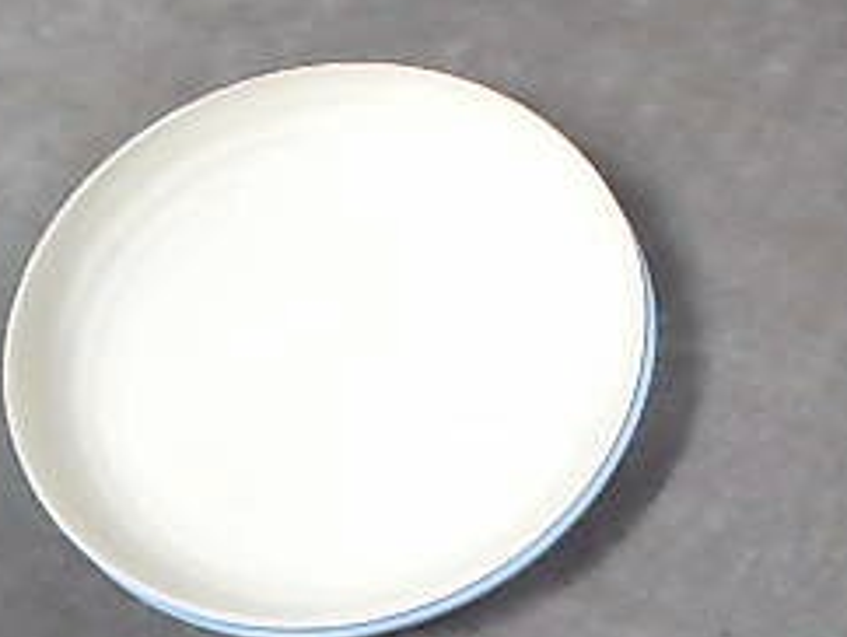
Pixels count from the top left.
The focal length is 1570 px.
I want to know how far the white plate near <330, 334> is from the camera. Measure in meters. 0.511 m
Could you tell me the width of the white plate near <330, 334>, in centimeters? 20.1 cm
